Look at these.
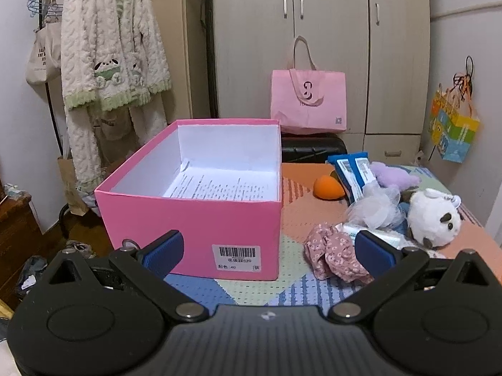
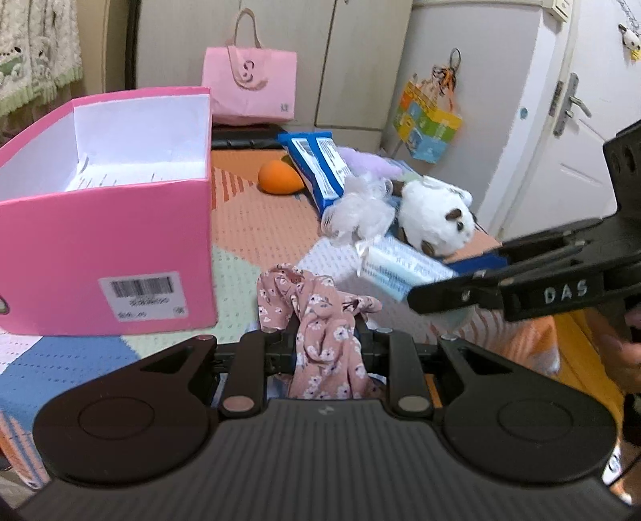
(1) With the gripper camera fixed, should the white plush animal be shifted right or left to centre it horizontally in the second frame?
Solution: Left
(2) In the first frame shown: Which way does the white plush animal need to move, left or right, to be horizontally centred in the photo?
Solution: Left
